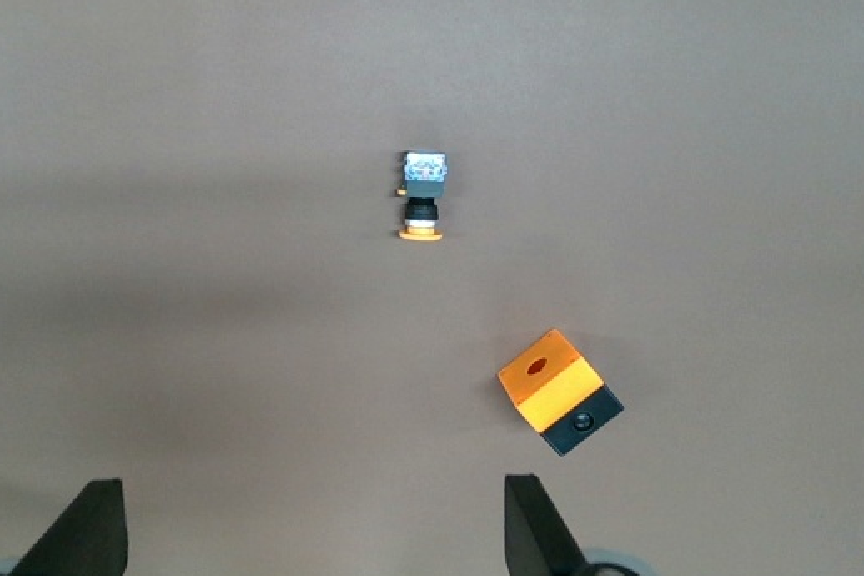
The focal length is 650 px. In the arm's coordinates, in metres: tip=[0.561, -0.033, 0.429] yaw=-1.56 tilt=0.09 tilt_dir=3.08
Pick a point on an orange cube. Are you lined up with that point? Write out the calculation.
Orange cube: at (559, 389)
Where the gripper would land: (344, 220)
Offset right in the image ≈ 0.182 m
Offset up in the image ≈ -0.137 m
Image right, in the arm's axes = (cos(yaw), sin(yaw)) = (cos(-1.56), sin(-1.56)) = (0.011, -1.000)
Image up, in the arm's axes = (-sin(yaw), cos(yaw)) = (1.000, 0.011)
Move = offset right × image right + offset up × image up = 0.182 × (0.011, -1.000) + (-0.137) × (1.000, 0.011) = (-0.135, -0.184) m
Target = tip + move = (0.561, -0.033) + (-0.135, -0.184) = (0.426, -0.217) m
Distance to move = √((-0.135)² + (-0.184)²) = 0.228 m
Lined up (within 0.02 m)? 0.228 ≥ 0.02, so no
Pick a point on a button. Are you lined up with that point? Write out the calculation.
Button: at (422, 197)
Where the gripper would land: (344, 220)
Offset right in the image ≈ 0.070 m
Offset up in the image ≈ 0.021 m
Image right, in the arm's axes = (cos(yaw), sin(yaw)) = (cos(-1.56), sin(-1.56)) = (0.011, -1.000)
Image up, in the arm's axes = (-sin(yaw), cos(yaw)) = (1.000, 0.011)
Move = offset right × image right + offset up × image up = 0.070 × (0.011, -1.000) + 0.021 × (1.000, 0.011) = (0.022, -0.070) m
Target = tip + move = (0.561, -0.033) + (0.022, -0.070) = (0.583, -0.103) m
Distance to move = √(0.022² + (-0.070)²) = 0.073 m
Lined up (within 0.02 m)? 0.073 ≥ 0.02, so no
